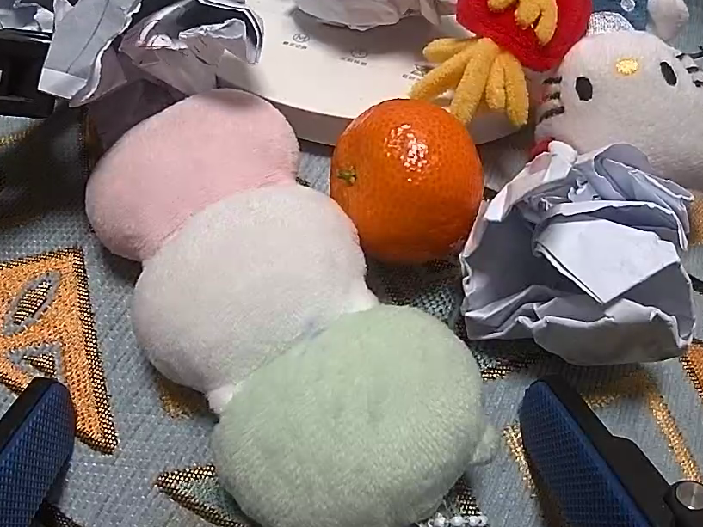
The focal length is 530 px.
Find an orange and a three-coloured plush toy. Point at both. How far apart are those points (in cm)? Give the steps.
Orange: pixel (406, 167), depth ≈ 11.4 cm
Three-coloured plush toy: pixel (343, 400), depth ≈ 8.7 cm
Offset across the image ≈ 4.6 cm
Depth offset = 11.4 − 8.7 = 2.7 cm
Straight-line distance = √(offset across the image² + depth offset²) = √(4.6² + 2.7²) = 5.3 cm
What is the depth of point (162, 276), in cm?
10.5
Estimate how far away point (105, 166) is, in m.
0.13
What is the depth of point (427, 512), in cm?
8.5
